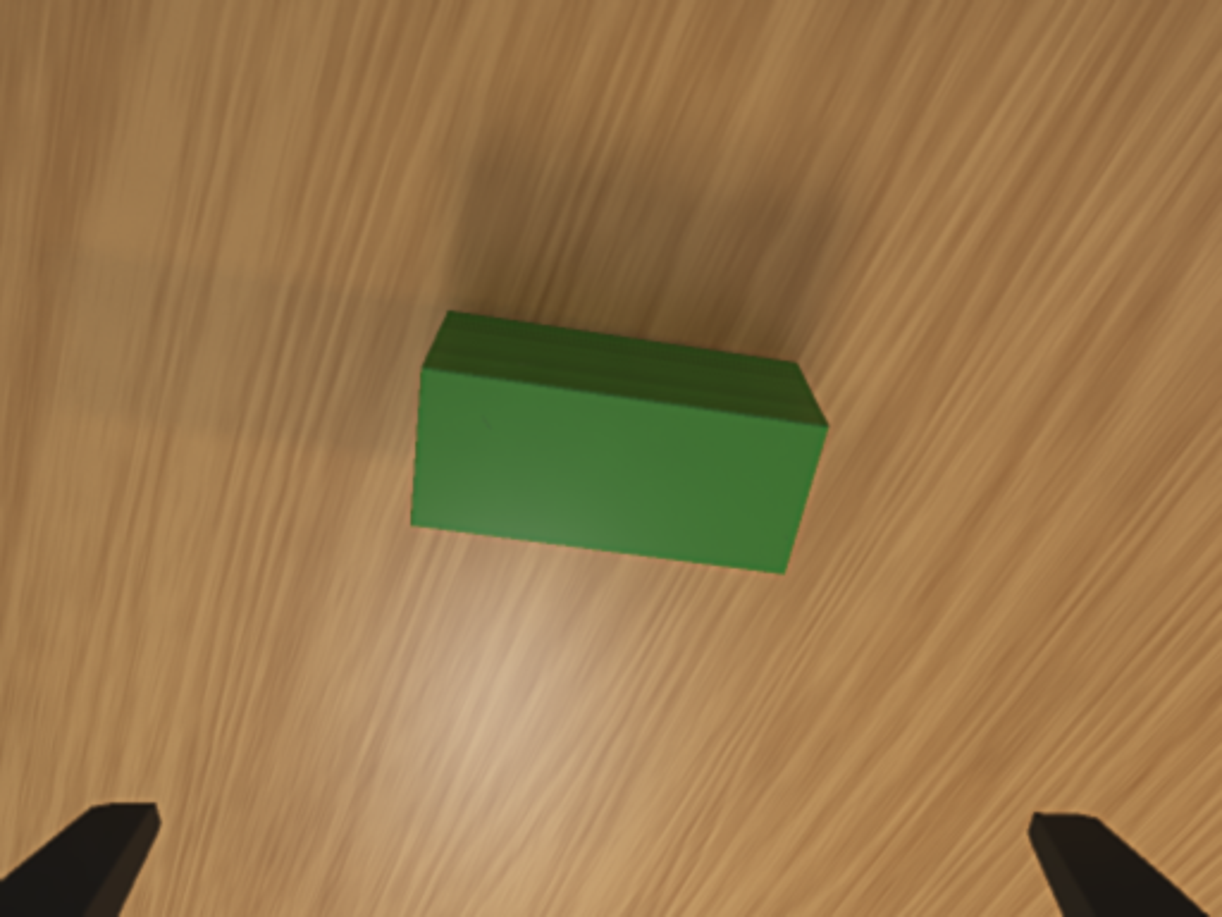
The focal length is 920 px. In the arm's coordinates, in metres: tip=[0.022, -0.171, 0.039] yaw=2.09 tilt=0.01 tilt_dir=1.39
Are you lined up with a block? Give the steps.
Block: at (614, 442)
Going straight down, the gripper lands at: (599, 480)
Gap right in the image: about 0.003 m
Gap up in the image: about 0.009 m
Image right, in the arm's axes = (cos(yaw), sin(yaw)) = (cos(2.09), sin(2.09)) = (-0.496, 0.868)
Image up, in the arm's axes = (-sin(yaw), cos(yaw)) = (-0.868, -0.496)
Move = gap right * image right + gap up * image up = 0.003 * (-0.496, 0.868) + 0.009 * (-0.868, -0.496) = (-0.009, -0.002) m
Goal = tip + move = (0.022, -0.171) + (-0.009, -0.002) = (0.013, -0.173) m
Length of the move = sqrt((-0.009)^2 + (-0.002)^2) = 0.009 m
Lined up (within 0.02 m)? 0.009 < 0.02, so yes
